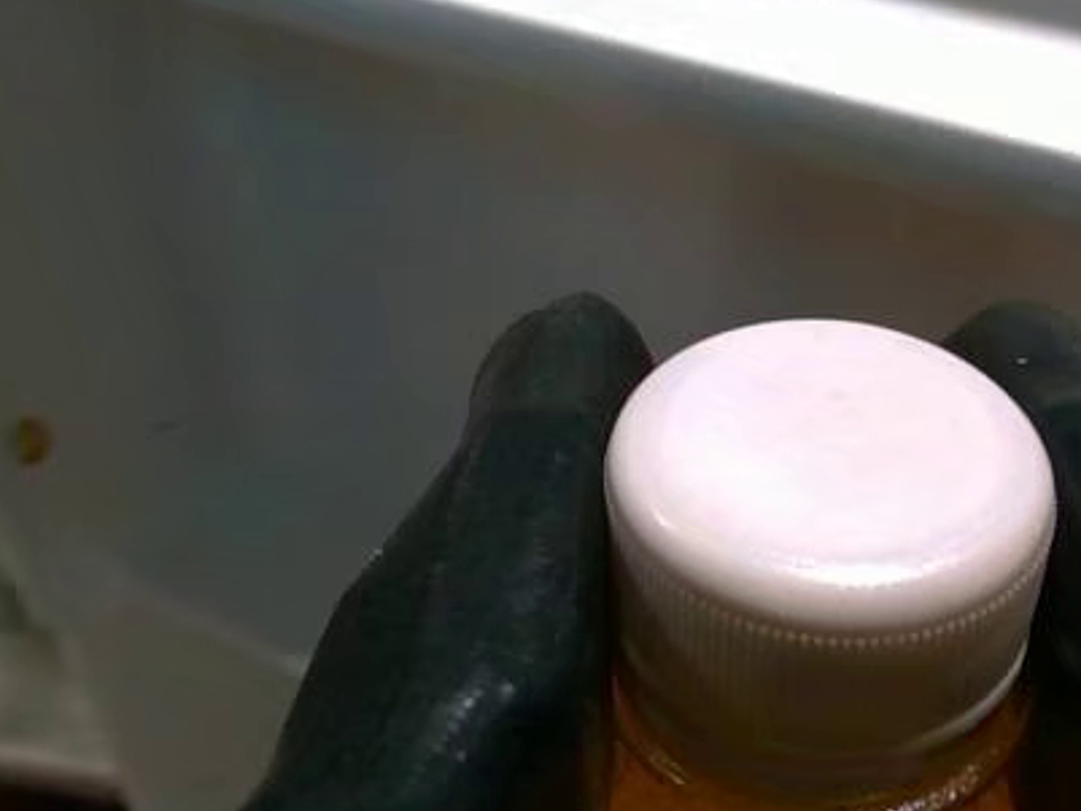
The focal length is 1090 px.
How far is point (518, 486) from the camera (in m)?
0.067
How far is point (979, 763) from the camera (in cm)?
6.8
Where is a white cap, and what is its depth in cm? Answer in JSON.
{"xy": [828, 472], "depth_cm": 6.6}
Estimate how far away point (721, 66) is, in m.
0.140
